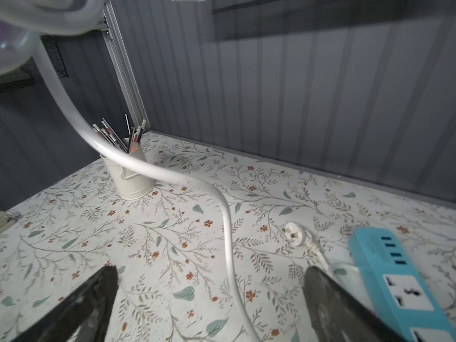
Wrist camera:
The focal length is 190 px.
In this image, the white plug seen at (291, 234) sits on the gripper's right.
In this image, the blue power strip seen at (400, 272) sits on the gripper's right.
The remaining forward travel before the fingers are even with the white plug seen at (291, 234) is 17.8 cm.
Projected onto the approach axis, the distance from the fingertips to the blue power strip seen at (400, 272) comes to 9.5 cm.
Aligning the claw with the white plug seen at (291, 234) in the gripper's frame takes 13.1 cm right and 14.7 cm down.
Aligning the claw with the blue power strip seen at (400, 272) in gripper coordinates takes 22.8 cm right and 12.3 cm down.
